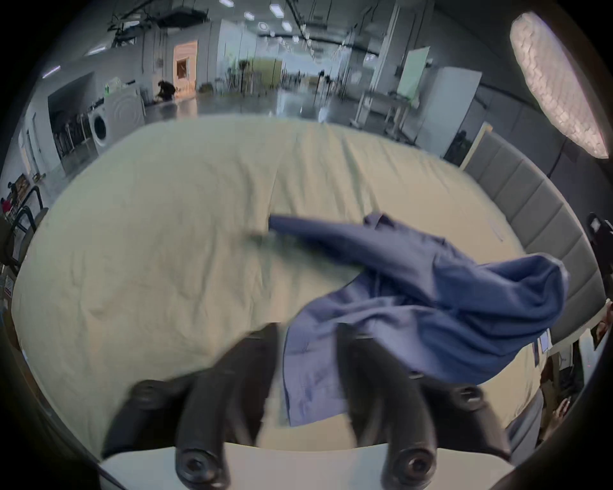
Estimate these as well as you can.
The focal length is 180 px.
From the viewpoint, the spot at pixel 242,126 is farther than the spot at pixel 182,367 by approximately 34.4 cm.
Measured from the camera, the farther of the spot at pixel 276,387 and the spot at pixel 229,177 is the spot at pixel 229,177.
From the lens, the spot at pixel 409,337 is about 16.6 cm away.
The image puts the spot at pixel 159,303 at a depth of 15.0 cm.
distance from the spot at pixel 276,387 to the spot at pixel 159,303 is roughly 15.1 cm
